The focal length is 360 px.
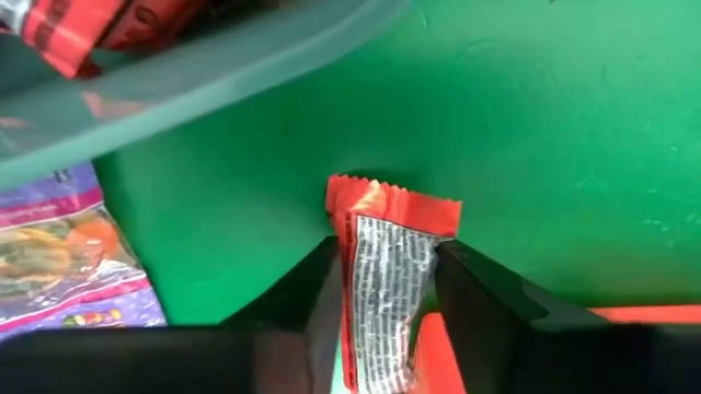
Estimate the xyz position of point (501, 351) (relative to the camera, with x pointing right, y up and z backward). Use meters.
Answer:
(0.028, -0.029, -0.066)

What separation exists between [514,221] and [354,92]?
0.243 feet

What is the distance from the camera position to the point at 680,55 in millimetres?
101

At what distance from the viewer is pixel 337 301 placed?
0.302 ft

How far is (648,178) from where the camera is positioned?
0.403 feet

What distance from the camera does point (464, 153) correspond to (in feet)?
0.361

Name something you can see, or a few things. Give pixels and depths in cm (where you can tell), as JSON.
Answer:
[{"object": "red-wrapped candy bar", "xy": [389, 275], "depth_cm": 10.1}, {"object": "pale grey-green bin", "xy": [198, 59]}]

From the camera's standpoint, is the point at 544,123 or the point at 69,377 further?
the point at 544,123

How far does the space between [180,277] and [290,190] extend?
51 millimetres

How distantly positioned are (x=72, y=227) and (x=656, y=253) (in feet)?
0.680

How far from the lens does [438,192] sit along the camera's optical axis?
0.115m

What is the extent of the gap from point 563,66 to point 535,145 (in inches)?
0.93

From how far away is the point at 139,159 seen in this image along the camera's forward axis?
0.325ft

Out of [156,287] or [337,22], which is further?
[156,287]

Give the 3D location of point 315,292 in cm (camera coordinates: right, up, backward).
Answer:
(-0.6, -1.9, -7.0)

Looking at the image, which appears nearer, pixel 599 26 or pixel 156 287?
pixel 599 26

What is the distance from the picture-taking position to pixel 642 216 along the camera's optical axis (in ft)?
0.429

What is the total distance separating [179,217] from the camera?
11.0cm
